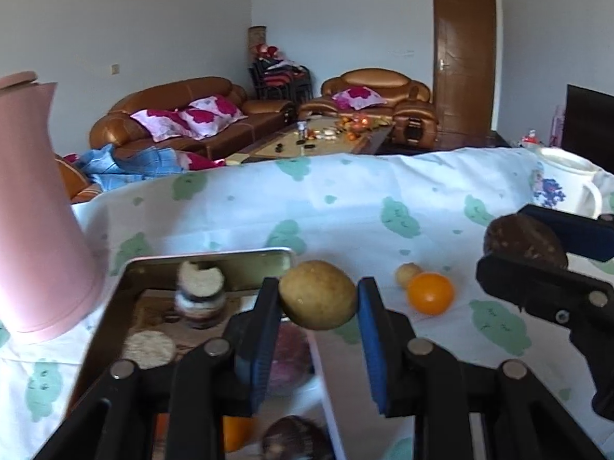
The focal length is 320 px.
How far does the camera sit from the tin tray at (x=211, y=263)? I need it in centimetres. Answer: 25.5 cm
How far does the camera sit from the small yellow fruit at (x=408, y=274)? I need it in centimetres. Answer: 26.8 cm
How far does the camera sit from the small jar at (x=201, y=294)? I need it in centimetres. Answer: 22.0 cm
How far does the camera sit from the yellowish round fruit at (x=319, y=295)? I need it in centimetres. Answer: 10.5 cm
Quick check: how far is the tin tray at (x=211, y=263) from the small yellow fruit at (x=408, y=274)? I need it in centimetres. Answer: 17.1 cm
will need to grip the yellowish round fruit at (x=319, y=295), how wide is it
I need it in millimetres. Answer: 27 mm
